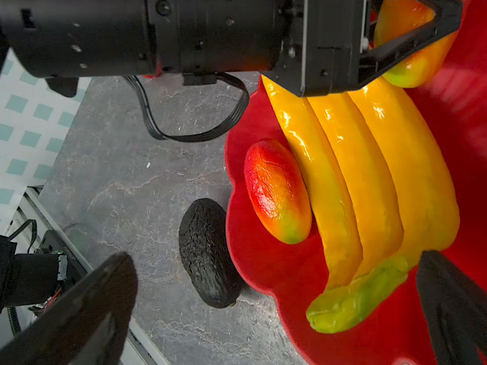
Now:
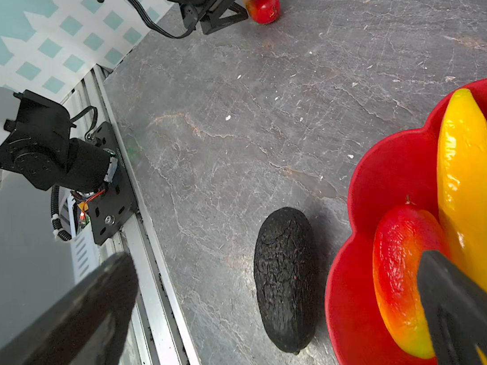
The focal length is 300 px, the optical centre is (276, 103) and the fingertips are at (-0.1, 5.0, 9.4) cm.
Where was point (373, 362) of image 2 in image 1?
[272, 268]
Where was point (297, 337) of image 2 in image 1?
[224, 288]
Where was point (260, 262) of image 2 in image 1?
[183, 250]
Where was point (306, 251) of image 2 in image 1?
[216, 223]
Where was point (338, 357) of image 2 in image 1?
[246, 276]
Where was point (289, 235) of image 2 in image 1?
[197, 218]
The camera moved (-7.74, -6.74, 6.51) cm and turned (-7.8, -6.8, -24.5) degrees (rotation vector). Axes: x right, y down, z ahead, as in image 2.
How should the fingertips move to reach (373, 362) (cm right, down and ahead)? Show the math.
In image 1: (272, 268)
Lens distortion: small
With the camera's turn undone = (272, 268) rotated by (7.8, 6.8, 24.5) degrees = (250, 210)
Parallax in y = 210 − 362 = -152 px
Pixels from centre = 210 − 103 = 107 px
Depth = (focal length × move down − pixels from centre × move ahead) / parallax = (300 × (-6.74) − 107 × 6.51) / (-152) = (-2022 − 696.57) / (-152) = -2718.57 / (-152) = 17.9 cm
Right of the camera ≈ 5.8 cm
Down from the camera ≈ 14.5 cm
From the fingertips = (right, down, depth) − fingertips = (5.8, 14.5, 17.9) − (-0.1, 5.0, 9.4) = (5.9, 9.5, 8.5) cm
Would the fingertips close on that exact spot? no
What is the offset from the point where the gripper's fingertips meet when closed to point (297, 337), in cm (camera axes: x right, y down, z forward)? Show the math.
In image 1: (224, 288)
Lens distortion: small
With the camera's turn undone = (224, 288) rotated by (7.8, 6.8, 24.5) degrees = (204, 206)
Parallax in y = 206 − 337 = -131 px
Pixels from centre = 206 − 103 = 103 px
Depth = (focal length × move down − pixels from centre × move ahead) / parallax = (300 × (-6.74) − 103 × 6.51) / (-131) = (-2022 − 670.53) / (-131) = -2692.53 / (-131) = 20.6 cm
Right of the camera ≈ 1.4 cm
Down from the camera ≈ 15.1 cm
From the fingertips = (right, down, depth) − fingertips = (1.4, 15.1, 20.6) − (-0.1, 5.0, 9.4) = (1.5, 10.1, 11.2) cm
Would the fingertips close on that exact spot? no
